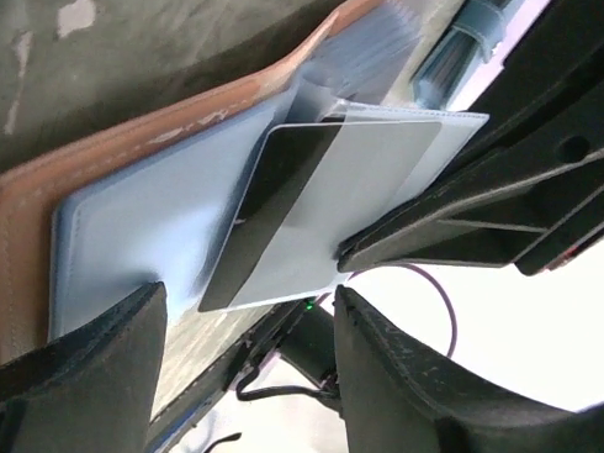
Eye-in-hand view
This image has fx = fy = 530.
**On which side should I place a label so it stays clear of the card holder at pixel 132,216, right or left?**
Right

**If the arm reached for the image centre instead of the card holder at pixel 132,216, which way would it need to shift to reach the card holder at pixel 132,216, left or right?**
Left

